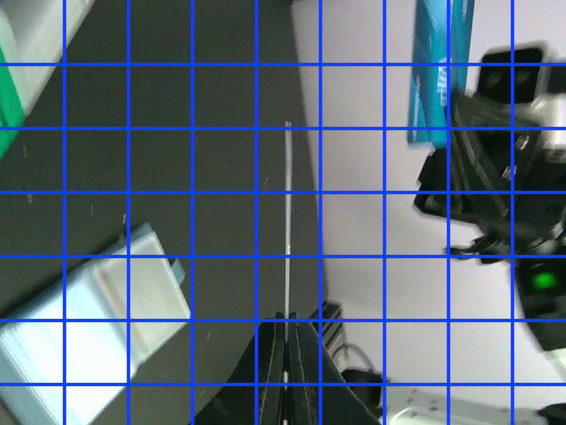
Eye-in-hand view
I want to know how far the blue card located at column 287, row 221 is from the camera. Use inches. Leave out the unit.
24.0
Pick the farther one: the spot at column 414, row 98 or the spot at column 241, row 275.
spot at column 241, row 275
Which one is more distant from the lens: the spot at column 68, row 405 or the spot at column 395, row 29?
spot at column 395, row 29
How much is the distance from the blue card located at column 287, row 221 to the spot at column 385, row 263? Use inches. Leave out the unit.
11.6
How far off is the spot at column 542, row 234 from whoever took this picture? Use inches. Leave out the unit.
7.9
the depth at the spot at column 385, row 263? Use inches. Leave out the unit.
30.6
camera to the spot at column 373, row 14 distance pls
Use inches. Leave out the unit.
28.7
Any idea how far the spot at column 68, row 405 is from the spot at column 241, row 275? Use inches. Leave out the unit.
9.9
